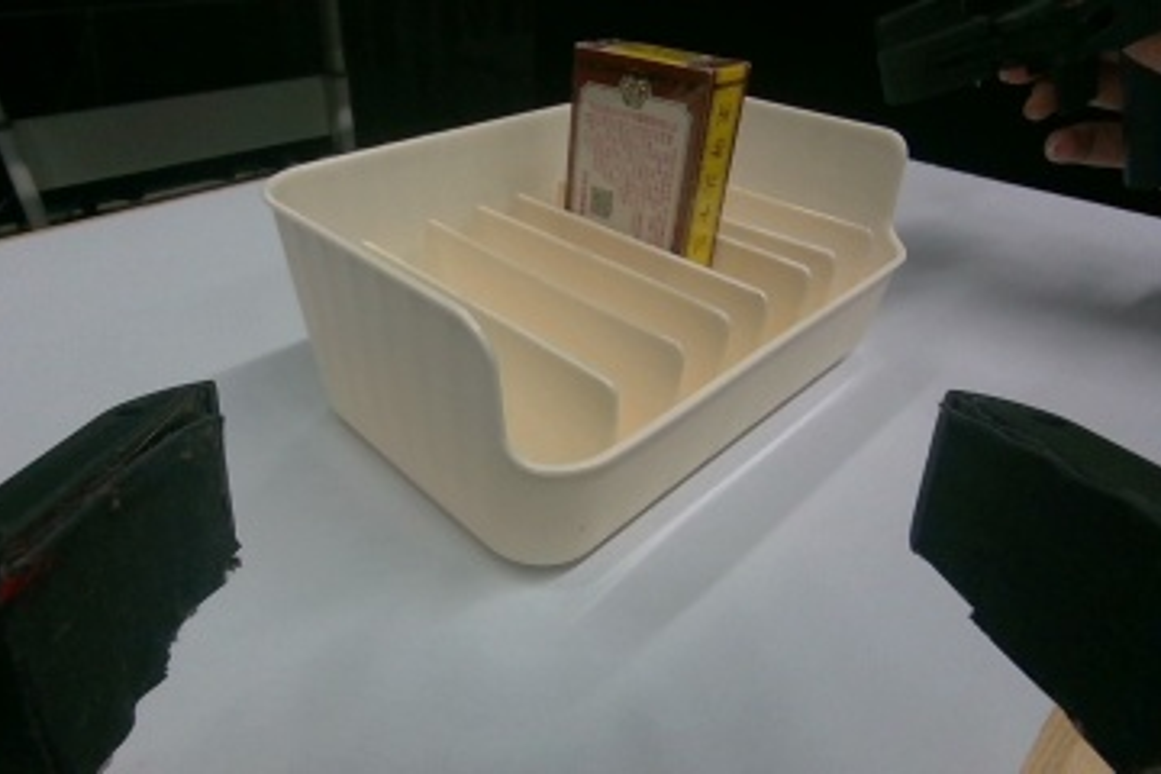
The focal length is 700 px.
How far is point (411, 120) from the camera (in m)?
2.078
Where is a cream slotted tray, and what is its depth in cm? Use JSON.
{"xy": [549, 362], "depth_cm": 20.5}
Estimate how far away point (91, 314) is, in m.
0.344
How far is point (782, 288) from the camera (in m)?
0.263
